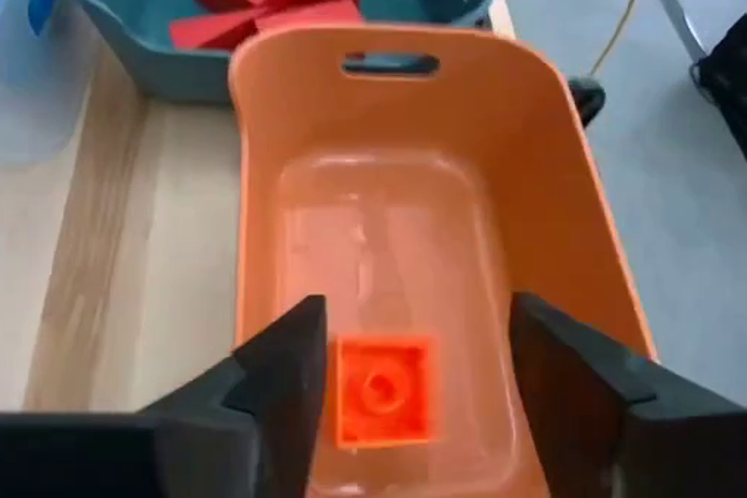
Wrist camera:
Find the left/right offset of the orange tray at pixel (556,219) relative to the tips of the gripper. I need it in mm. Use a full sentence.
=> The side offset from the fingertips to the orange tray at pixel (556,219) works out to 71 mm right.
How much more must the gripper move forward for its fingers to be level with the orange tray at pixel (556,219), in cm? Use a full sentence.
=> The approach-axis offset between the TCP and the orange tray at pixel (556,219) is 10.1 cm.
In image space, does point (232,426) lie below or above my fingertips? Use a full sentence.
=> In the shot, point (232,426) is below the fingertips.
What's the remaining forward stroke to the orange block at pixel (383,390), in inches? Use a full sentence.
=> Moving straight along its axis, the tool tip reaches the level of the orange block at pixel (383,390) after 2.2 in.
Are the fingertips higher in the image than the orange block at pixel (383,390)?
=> Yes.
